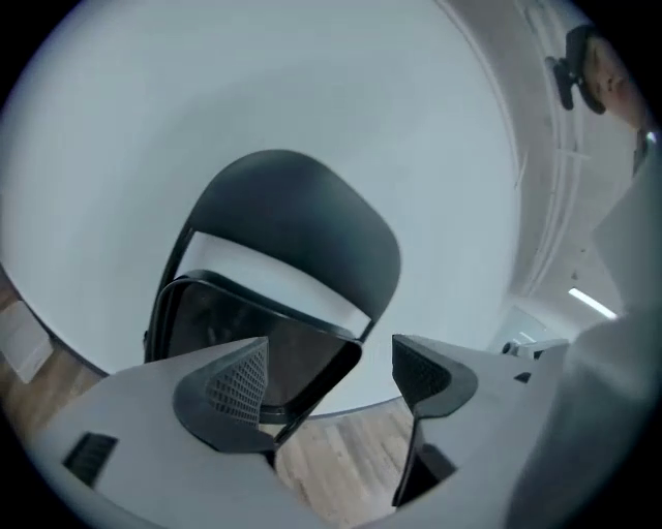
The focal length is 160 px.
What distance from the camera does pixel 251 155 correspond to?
0.687 ft

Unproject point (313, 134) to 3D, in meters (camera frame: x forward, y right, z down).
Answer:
(0.228, -0.030, -0.228)

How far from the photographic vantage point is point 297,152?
23.4cm

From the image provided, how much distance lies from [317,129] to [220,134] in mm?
163

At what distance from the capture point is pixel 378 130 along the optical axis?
0.261 metres

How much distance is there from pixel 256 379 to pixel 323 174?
0.973 feet

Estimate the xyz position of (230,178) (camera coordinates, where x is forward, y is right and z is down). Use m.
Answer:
(0.208, -0.163, -0.138)

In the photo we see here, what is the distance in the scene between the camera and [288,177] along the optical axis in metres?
0.237

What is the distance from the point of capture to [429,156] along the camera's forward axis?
0.327 m

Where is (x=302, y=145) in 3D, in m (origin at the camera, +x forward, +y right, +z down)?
(0.229, -0.049, -0.205)

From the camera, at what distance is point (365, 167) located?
286 mm

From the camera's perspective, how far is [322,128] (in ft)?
0.748

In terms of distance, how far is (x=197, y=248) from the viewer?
0.774 ft

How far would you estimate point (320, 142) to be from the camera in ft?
0.778
